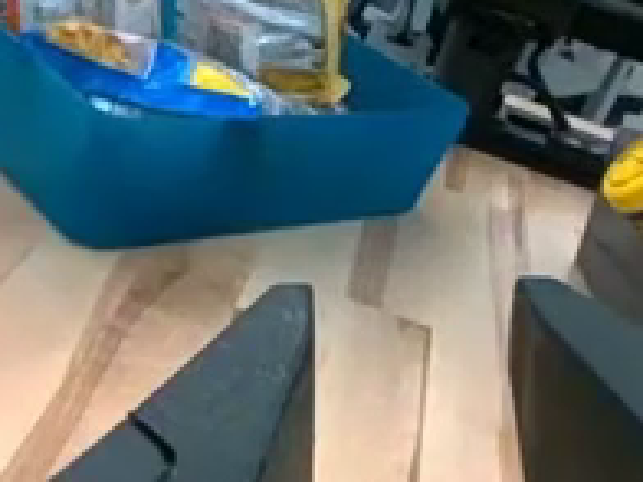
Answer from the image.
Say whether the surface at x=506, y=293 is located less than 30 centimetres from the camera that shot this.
No.
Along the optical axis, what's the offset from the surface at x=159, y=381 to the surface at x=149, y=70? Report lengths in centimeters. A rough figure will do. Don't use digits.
Eight centimetres.
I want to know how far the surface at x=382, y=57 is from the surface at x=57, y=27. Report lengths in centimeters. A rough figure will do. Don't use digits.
Twenty-one centimetres.
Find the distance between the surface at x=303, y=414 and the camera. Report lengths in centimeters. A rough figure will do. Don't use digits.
Nine centimetres.
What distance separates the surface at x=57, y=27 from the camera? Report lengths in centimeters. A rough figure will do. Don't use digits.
Forty-eight centimetres.
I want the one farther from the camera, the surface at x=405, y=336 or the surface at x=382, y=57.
The surface at x=382, y=57.
